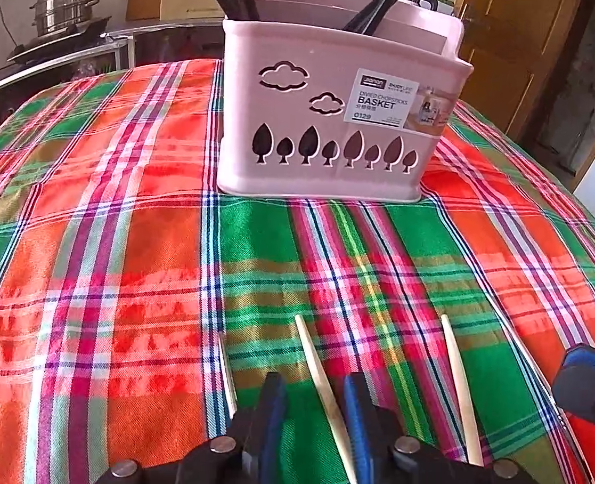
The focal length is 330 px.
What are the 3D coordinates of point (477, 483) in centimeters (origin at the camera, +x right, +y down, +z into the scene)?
(4.5, 5.8, 5.5)

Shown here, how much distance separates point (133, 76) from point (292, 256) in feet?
1.338

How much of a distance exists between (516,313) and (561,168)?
12.741 ft

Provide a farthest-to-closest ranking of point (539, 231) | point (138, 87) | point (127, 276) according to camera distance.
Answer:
point (138, 87)
point (539, 231)
point (127, 276)

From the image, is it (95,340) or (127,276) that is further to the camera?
(127,276)

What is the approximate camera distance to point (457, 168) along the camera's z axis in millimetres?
282

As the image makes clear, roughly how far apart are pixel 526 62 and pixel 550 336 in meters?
1.703

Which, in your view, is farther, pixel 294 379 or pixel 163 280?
pixel 163 280

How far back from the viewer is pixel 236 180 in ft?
0.669

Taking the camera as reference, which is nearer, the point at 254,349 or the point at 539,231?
the point at 254,349

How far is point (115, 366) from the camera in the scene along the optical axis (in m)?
0.115

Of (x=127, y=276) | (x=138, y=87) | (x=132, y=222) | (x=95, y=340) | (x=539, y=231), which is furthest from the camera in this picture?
(x=138, y=87)

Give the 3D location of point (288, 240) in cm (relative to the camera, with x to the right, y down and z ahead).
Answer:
(-0.5, -0.1, 18.0)

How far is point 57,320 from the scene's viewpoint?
0.404 feet

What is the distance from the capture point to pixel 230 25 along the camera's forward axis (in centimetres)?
13.7

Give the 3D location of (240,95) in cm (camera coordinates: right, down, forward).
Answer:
(-3.1, -8.1, 16.5)

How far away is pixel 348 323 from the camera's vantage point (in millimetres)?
147

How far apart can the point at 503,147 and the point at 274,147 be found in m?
0.362

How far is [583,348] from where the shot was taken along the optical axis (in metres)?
0.089

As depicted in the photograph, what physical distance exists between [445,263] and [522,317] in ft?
0.201

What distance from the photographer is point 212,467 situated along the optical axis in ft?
0.206

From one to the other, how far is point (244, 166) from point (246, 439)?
0.158 m

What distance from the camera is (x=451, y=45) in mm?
179
